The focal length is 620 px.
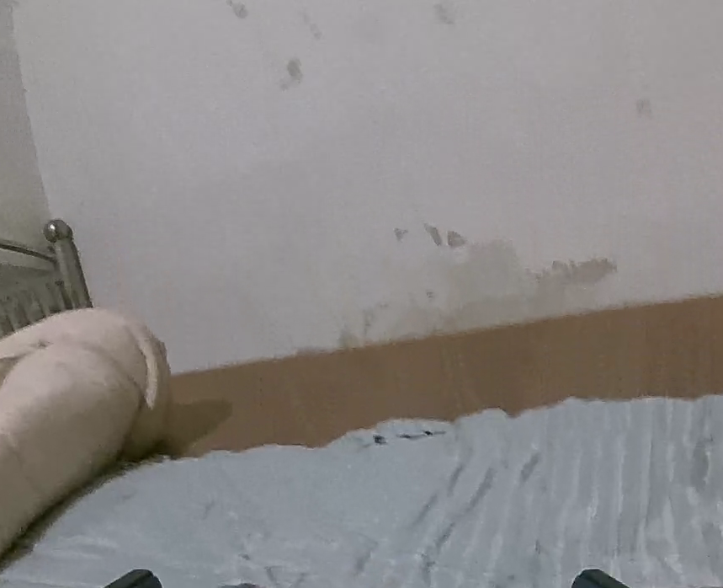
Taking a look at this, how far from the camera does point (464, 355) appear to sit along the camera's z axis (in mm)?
1169

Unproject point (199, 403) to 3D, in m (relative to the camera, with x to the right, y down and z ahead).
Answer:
(-0.361, 0.234, 1.353)

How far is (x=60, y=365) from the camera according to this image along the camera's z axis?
2.801ft

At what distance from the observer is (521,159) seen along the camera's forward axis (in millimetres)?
1318

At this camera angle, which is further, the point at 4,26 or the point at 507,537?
the point at 4,26

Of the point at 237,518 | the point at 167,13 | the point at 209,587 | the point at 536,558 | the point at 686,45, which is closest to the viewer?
the point at 536,558

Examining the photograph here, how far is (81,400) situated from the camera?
81.5cm

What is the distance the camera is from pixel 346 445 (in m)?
0.662

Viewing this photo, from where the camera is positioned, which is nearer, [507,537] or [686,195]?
[507,537]

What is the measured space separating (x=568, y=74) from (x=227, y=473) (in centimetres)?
105.9

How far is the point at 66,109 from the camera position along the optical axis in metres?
1.807

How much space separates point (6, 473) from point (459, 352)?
83.6 centimetres

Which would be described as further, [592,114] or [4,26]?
[4,26]

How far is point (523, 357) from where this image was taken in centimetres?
106.3

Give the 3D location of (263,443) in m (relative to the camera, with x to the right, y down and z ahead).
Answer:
(-0.155, 0.231, 0.957)

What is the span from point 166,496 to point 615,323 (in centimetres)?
86.5

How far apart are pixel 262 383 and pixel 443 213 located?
1.821 feet

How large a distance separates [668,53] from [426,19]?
0.531 metres

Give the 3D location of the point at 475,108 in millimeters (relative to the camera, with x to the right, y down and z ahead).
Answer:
(244, -416, 1336)

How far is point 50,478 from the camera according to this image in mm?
698

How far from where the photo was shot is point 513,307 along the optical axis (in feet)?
4.549

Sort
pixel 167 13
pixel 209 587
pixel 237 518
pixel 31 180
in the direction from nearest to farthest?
pixel 209 587
pixel 237 518
pixel 167 13
pixel 31 180

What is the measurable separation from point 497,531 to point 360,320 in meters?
1.151
